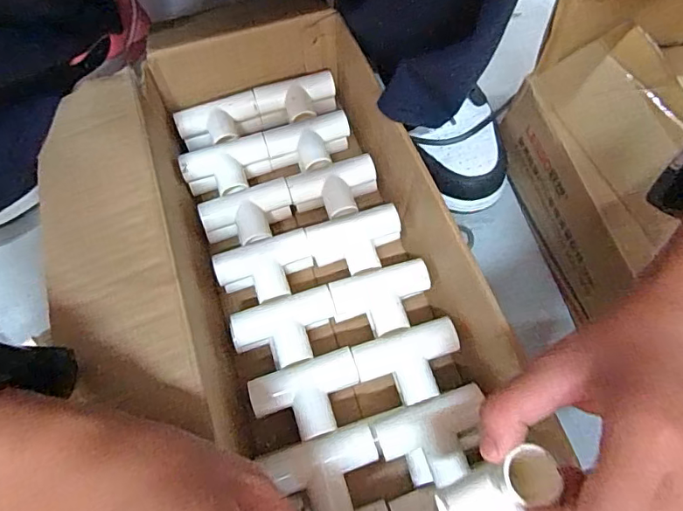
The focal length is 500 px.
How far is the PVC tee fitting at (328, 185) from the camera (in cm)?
40.6
